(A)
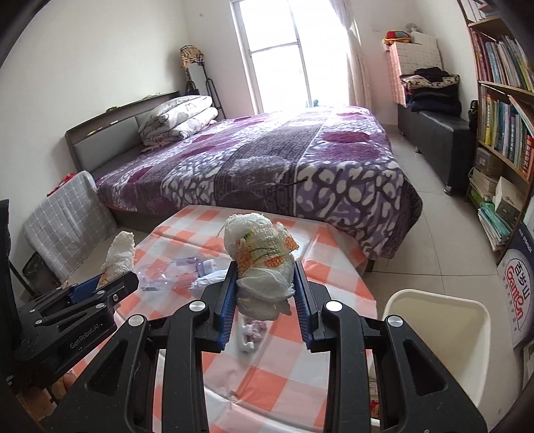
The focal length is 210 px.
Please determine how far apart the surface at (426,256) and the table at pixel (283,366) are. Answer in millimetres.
They're about 682mm apart.

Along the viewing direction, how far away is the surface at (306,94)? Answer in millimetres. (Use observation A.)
The depth is 2201mm.

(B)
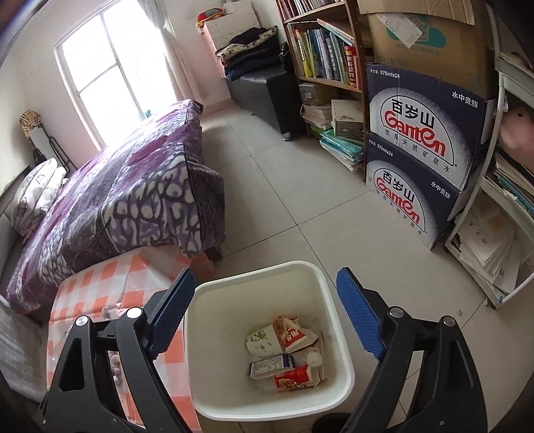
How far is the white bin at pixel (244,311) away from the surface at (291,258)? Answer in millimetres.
Looks like 290mm.

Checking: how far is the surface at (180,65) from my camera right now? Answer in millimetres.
Close to 1608mm.

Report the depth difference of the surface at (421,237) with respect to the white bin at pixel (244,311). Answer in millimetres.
149mm farther.

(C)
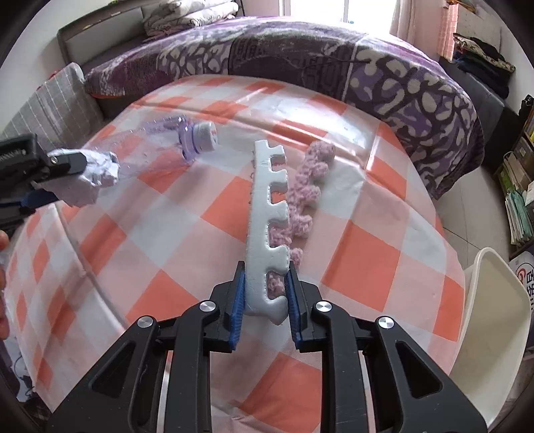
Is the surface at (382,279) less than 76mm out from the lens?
no

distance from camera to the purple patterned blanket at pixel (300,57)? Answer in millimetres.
About 300mm.

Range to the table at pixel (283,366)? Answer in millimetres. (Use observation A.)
Somewhere near 228mm.

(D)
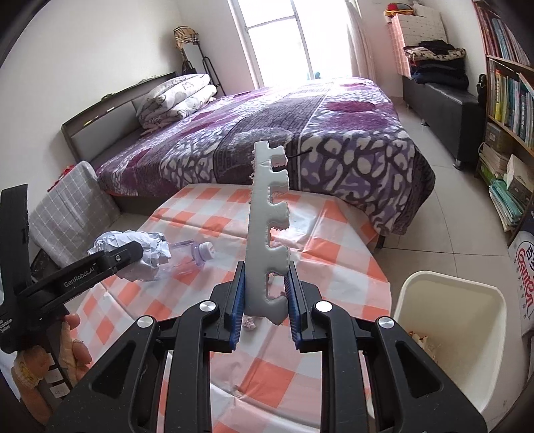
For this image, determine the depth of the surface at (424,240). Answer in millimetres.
Somewhere near 550mm.

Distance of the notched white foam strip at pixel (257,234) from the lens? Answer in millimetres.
It's about 115mm away.

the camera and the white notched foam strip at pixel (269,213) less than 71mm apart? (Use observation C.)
no

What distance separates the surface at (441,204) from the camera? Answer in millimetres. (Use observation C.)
Close to 485mm.

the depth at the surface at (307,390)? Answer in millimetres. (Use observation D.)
Close to 176mm.

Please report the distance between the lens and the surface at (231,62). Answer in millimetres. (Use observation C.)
About 360mm.

